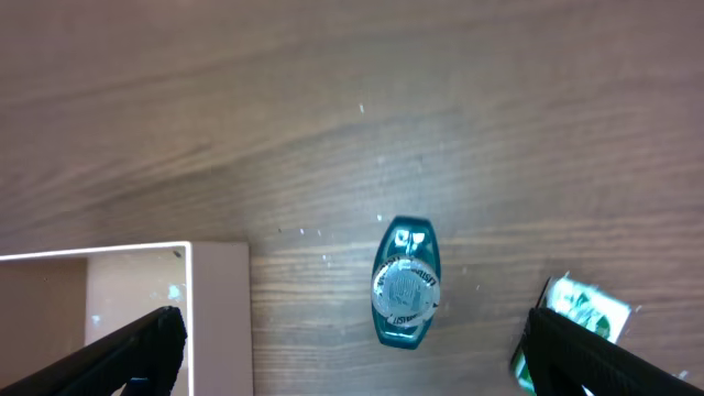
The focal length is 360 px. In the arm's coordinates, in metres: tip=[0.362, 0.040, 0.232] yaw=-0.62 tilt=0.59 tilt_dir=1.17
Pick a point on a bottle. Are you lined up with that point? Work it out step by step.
Bottle: pixel (407, 262)
Spot straight below the gripper: (369, 295)
Offset right in the image ≈ 0.018 m
Offset up in the image ≈ 0.015 m
Image right, in the arm's axes = (cos(yaw), sin(yaw)) = (cos(-0.62), sin(-0.62)) = (0.814, -0.581)
Image up, in the arm's axes = (-sin(yaw), cos(yaw)) = (0.581, 0.814)
Move = offset right × image right + offset up × image up = 0.018 × (0.814, -0.581) + 0.015 × (0.581, 0.814) = (0.023, 0.002) m
Goal = tip + move = (0.362, 0.040) + (0.023, 0.002) = (0.385, 0.042) m
Distance to move = √(0.023² + 0.002²) = 0.023 m
Lined up (within 0.02 m)? 0.023 ≥ 0.02, so no
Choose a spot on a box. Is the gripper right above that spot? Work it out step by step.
Box: pixel (79, 292)
Spot straight below the gripper: (369, 295)
Offset right in the image ≈ -0.315 m
Offset up in the image ≈ -0.027 m
Image right, in the arm's axes = (cos(yaw), sin(yaw)) = (cos(-0.62), sin(-0.62)) = (0.814, -0.581)
Image up, in the arm's axes = (-sin(yaw), cos(yaw)) = (0.581, 0.814)
Move = offset right × image right + offset up × image up = -0.315 × (0.814, -0.581) + (-0.027) × (0.581, 0.814) = (-0.272, 0.161) m
Goal = tip + move = (0.362, 0.040) + (-0.272, 0.161) = (0.090, 0.201) m
Distance to move = √((-0.272)² + 0.161²) = 0.316 m
Lined up (within 0.02 m)? 0.316 ≥ 0.02, so no
